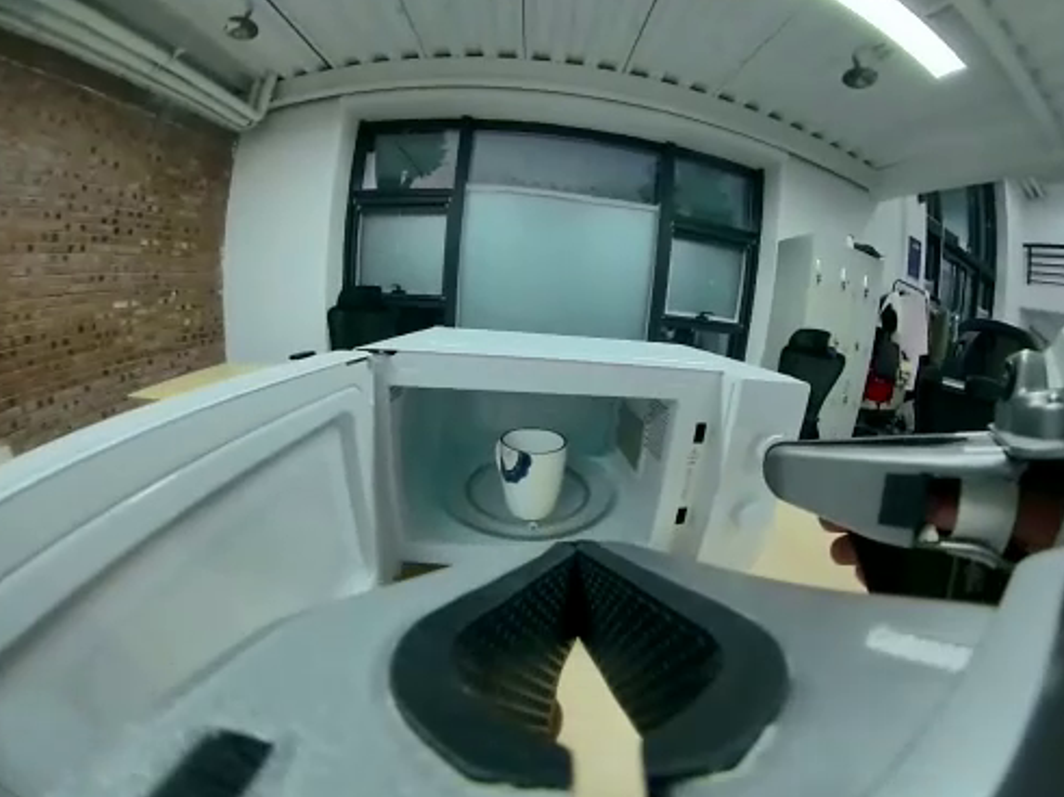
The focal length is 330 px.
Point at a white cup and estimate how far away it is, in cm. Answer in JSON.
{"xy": [529, 475], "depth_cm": 35.1}
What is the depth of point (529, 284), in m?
2.49
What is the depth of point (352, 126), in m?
1.95
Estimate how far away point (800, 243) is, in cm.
202.5
